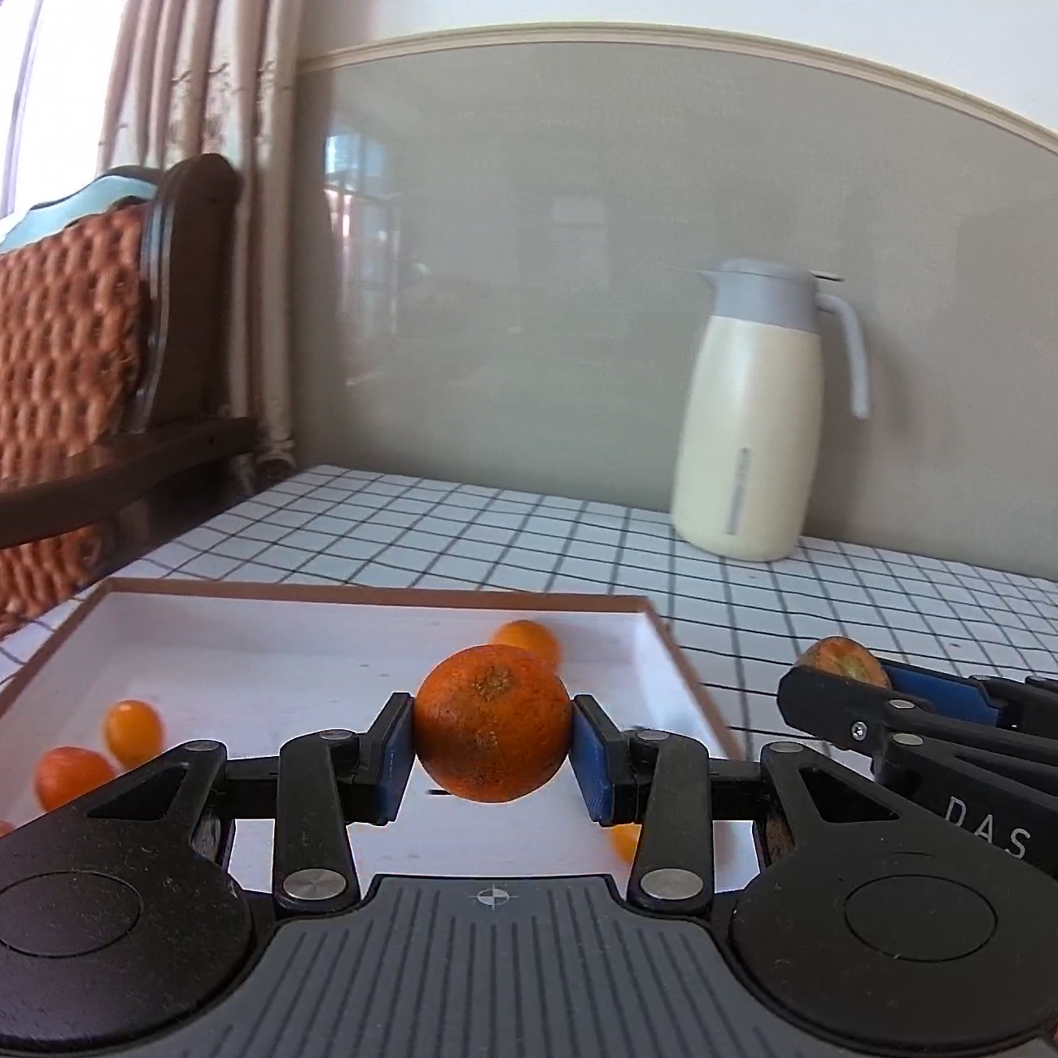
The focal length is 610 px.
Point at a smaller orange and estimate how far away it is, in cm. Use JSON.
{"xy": [134, 729], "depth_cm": 24.3}
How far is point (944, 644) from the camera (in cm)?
40.2
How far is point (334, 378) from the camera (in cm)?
73.8
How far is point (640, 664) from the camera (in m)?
0.345
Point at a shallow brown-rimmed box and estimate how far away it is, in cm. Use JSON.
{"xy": [247, 666], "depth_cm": 33.3}
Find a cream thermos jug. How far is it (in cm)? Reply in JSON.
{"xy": [749, 446], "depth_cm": 49.5}
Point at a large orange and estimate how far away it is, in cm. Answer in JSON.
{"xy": [491, 710], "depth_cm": 12.5}
